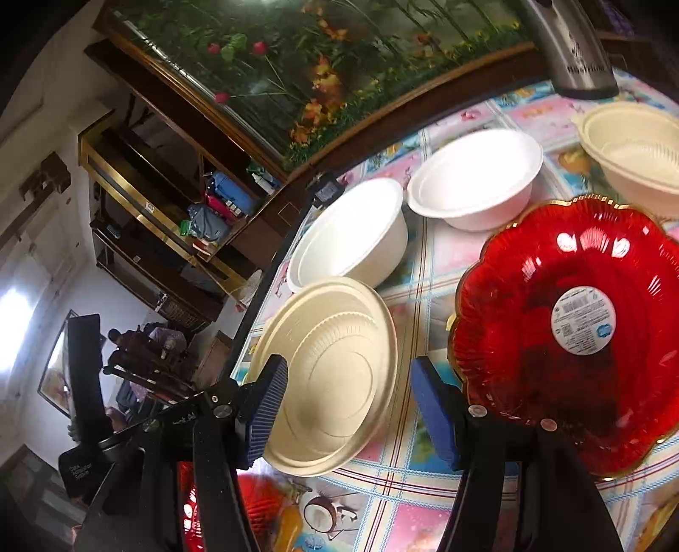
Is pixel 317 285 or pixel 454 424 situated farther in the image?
pixel 317 285

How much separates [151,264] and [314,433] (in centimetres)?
387.2

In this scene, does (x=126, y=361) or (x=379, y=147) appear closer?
(x=379, y=147)

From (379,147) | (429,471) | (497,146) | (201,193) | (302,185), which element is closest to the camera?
(429,471)

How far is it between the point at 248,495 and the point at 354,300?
0.721ft

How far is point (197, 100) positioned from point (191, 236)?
1.043 m

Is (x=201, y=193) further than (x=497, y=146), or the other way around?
(x=201, y=193)

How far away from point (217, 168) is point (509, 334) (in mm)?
1769

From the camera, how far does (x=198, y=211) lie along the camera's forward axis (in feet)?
4.997

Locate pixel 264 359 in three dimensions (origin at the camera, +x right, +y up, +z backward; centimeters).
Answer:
(-7.1, -5.9, -21.4)

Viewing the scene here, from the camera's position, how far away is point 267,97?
1003 millimetres

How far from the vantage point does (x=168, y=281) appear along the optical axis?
3068 millimetres

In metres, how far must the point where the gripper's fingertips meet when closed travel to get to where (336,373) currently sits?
0.090

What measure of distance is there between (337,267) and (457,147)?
186mm

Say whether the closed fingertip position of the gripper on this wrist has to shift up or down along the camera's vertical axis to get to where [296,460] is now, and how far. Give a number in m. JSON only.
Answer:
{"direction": "down", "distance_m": 0.071}

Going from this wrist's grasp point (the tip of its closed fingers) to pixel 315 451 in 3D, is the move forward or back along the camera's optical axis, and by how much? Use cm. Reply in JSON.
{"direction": "forward", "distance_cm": 3.0}

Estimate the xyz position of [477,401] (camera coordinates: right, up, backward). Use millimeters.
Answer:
(64, -53, -107)

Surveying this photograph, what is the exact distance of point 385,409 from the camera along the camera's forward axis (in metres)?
0.118

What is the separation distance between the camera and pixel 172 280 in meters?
3.137

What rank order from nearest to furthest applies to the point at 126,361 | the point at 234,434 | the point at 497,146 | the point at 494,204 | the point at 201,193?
1. the point at 234,434
2. the point at 494,204
3. the point at 497,146
4. the point at 201,193
5. the point at 126,361

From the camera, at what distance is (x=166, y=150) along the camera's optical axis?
284.6cm

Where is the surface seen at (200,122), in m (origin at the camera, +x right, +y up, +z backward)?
(-0.897, 1.041, -1.164)

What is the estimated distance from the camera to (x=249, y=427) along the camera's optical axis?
71mm

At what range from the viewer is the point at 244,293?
1964mm

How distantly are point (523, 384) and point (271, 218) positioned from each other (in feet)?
4.808

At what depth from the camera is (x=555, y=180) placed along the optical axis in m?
0.160

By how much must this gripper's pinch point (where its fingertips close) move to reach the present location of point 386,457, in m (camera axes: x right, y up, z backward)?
(0.024, -0.068, -0.011)
